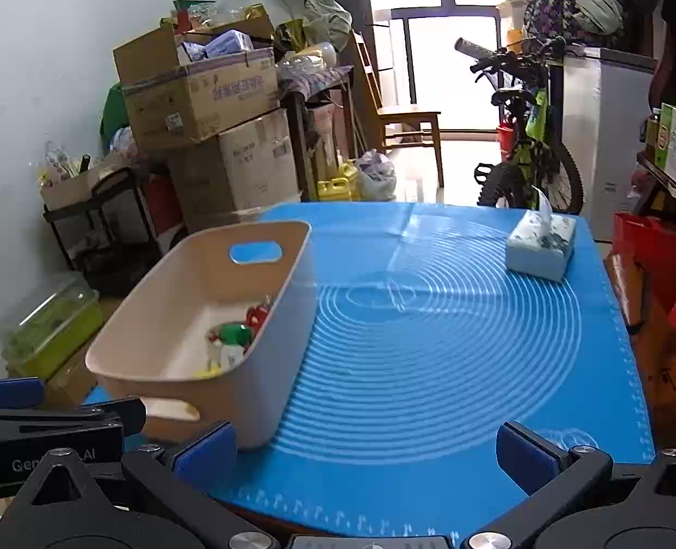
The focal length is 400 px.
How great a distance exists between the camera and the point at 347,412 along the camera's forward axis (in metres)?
0.397

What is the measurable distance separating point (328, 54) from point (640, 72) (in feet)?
4.429

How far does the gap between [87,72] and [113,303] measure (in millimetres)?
955

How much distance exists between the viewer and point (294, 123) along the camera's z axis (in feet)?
4.840

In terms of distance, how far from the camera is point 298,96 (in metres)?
1.359

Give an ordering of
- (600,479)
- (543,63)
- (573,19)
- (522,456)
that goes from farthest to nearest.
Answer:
1. (573,19)
2. (543,63)
3. (522,456)
4. (600,479)

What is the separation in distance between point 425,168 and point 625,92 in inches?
54.91

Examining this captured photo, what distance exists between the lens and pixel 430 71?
2.944 metres

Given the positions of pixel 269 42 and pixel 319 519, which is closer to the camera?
pixel 319 519

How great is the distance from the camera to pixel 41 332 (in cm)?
90.8

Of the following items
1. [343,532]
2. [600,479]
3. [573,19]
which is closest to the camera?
[600,479]

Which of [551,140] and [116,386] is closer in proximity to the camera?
[116,386]

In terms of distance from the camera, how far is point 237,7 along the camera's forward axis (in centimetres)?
165.6

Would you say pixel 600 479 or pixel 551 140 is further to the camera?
pixel 551 140

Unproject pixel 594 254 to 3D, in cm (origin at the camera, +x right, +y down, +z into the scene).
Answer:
(42.6, -4.8, 58.9)

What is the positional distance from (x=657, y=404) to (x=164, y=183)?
1.481m

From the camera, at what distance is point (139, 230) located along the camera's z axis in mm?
1276

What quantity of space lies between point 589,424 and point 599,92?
139.1 cm

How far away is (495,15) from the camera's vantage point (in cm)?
250.8

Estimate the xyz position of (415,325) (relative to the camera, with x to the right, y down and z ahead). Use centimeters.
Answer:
(9.7, 6.3, 49.9)

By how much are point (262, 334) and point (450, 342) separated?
0.233m

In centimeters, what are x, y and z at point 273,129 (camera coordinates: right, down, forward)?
(-22.9, -50.6, 134.7)

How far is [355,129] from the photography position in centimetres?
218.1
